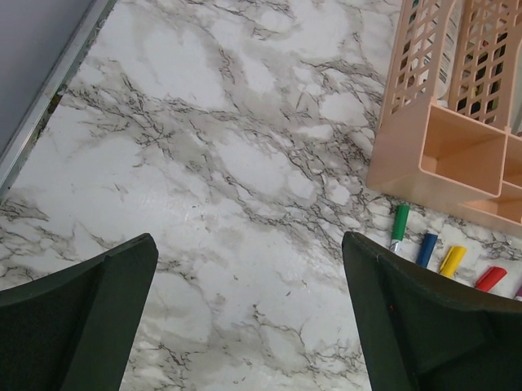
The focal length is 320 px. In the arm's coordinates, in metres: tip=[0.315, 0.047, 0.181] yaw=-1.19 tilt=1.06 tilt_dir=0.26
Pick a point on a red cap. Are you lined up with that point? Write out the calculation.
Red cap: at (495, 273)
Where the gripper would land if lowered vertically: (221, 248)
Offset right in the picture ≈ 0.308 m
Offset up in the picture ≈ -0.030 m
Picture right, in the arm's axes = (cos(yaw), sin(yaw)) = (cos(-1.19), sin(-1.19)) = (0.372, -0.928)
Picture up, in the arm's axes = (-sin(yaw), cos(yaw)) = (0.928, 0.372)
Move = offset right * picture right + offset up * picture up = 0.308 * (0.372, -0.928) + (-0.030) * (0.928, 0.372) = (0.087, -0.297) m
New position = tip + move = (0.315, 0.047) + (0.087, -0.297) = (0.402, -0.250) m
Length of the move = sqrt(0.087^2 + (-0.297)^2) = 0.309 m
Lined up (within 0.02 m)? 0.309 >= 0.02, so no
